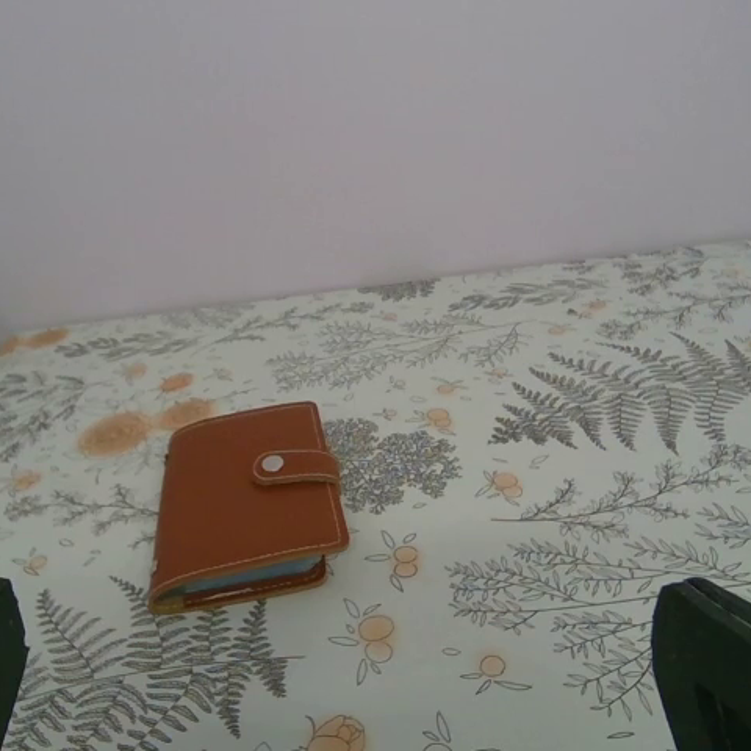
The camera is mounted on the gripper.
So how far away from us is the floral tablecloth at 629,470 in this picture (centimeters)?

Its depth is about 29.7 cm.

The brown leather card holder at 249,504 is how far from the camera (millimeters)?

Estimated at 286 mm.

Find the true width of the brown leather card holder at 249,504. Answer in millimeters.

79 mm

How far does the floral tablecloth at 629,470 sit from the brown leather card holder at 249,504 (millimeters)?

Somewhere around 167 mm.

